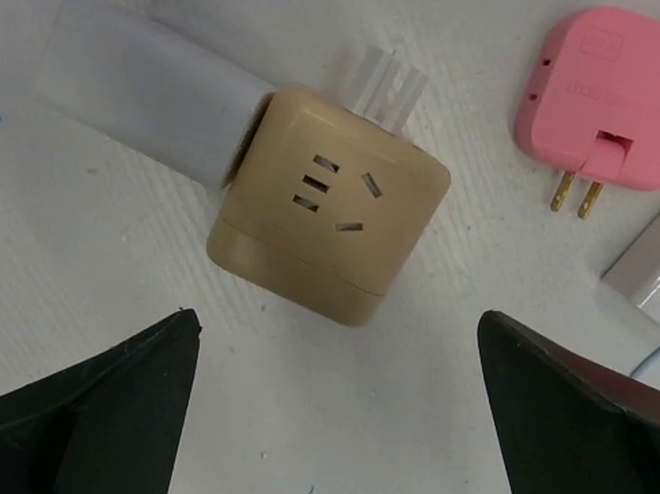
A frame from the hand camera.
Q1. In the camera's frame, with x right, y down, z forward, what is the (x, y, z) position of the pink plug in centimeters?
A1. [10.0, -5.9, 18.7]

